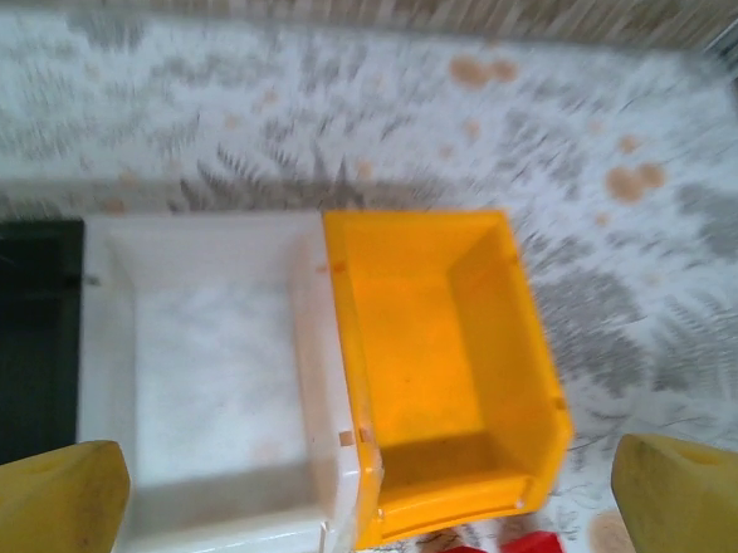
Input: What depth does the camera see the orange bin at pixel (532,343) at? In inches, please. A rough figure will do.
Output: 11
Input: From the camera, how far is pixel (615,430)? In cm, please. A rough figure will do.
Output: 36
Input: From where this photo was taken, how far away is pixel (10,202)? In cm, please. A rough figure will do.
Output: 31
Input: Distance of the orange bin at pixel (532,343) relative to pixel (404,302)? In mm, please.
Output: 101
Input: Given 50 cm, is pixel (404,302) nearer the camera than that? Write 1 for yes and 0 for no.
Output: 1
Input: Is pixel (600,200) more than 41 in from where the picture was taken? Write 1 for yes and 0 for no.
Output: 0
